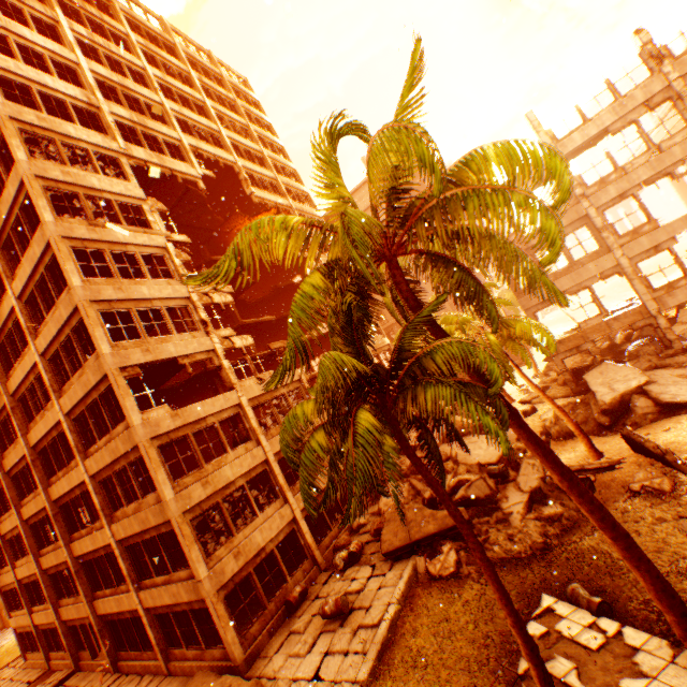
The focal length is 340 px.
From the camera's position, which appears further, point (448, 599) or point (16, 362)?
point (16, 362)

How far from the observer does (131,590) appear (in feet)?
48.2

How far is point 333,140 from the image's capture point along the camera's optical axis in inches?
301

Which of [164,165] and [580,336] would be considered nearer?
[580,336]

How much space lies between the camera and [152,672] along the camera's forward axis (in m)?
15.0

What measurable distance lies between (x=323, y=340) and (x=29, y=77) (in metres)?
25.3

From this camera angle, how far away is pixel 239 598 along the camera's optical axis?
54.5 ft

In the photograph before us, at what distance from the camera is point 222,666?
12.3 metres

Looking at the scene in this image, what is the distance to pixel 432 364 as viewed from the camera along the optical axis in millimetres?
5355

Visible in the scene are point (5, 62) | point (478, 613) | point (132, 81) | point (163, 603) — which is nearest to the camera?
point (478, 613)

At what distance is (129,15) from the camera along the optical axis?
25594mm

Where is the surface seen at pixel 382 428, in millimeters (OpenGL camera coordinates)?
(588, -1281, -5156)

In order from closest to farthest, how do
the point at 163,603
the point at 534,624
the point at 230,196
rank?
the point at 534,624 < the point at 163,603 < the point at 230,196

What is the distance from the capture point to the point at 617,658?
23.0 ft

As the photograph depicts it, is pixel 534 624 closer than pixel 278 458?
Yes

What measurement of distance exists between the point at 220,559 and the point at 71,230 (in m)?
14.6

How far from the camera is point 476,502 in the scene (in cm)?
1471

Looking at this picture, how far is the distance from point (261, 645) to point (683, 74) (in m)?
29.5

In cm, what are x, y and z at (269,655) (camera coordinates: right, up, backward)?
(-258, -1093, -1204)

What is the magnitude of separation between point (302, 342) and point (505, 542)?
37.3 ft

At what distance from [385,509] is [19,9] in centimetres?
3229

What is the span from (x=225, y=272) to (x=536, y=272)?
22.3ft

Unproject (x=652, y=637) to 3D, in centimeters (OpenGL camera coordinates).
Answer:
(646, -615, -720)
